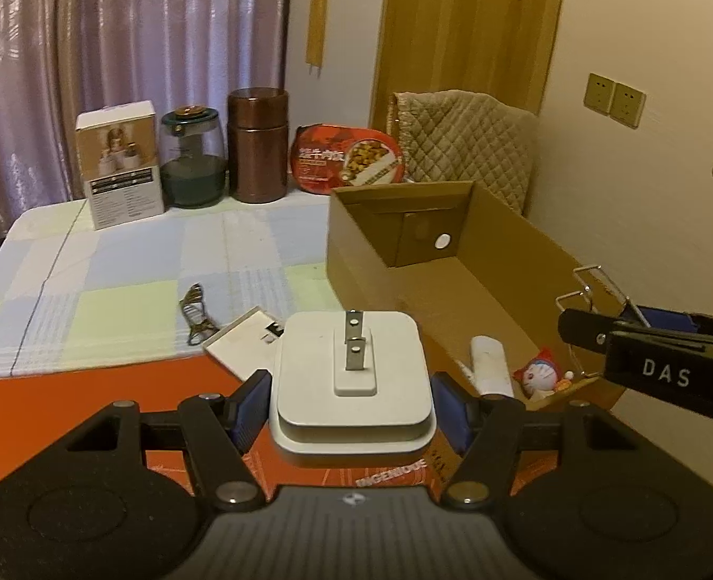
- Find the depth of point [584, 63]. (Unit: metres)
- 0.752 metres
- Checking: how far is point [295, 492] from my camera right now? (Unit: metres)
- 0.061 metres
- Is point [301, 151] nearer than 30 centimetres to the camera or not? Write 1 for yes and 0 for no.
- 0
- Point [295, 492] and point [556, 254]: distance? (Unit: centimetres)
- 43.1 centimetres
